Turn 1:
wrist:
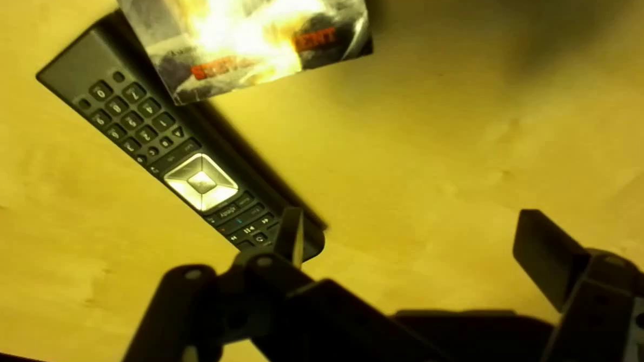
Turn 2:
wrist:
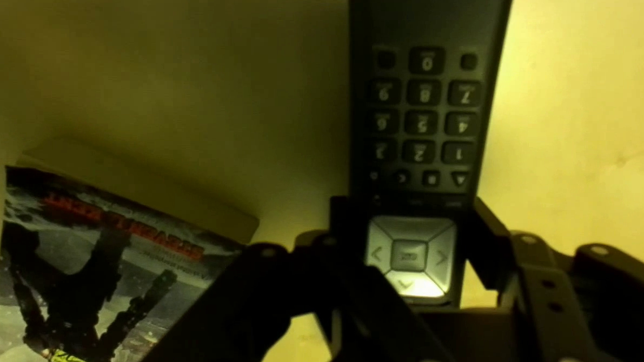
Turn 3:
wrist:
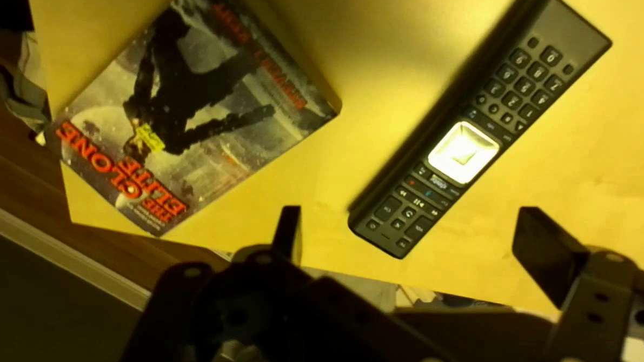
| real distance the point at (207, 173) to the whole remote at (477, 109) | 172 millimeters. |
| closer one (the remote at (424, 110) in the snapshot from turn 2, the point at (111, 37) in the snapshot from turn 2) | The remote at (424, 110) in the snapshot from turn 2. |
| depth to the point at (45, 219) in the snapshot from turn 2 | 179 millimeters. |
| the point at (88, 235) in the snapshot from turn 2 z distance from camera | 183 millimeters. |
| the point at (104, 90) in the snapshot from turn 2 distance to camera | 188 millimeters. |
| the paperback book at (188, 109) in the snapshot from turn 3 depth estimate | 243 millimeters. |
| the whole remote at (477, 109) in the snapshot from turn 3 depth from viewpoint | 220 millimeters. |
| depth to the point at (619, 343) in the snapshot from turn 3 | 76 millimeters. |
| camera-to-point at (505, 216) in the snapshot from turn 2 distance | 198 millimeters. |
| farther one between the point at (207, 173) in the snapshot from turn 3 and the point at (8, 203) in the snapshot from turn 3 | The point at (8, 203) in the snapshot from turn 3. |
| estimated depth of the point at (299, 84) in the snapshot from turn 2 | 180 millimeters. |
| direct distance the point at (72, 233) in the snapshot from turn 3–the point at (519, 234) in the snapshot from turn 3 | 1618 millimeters. |
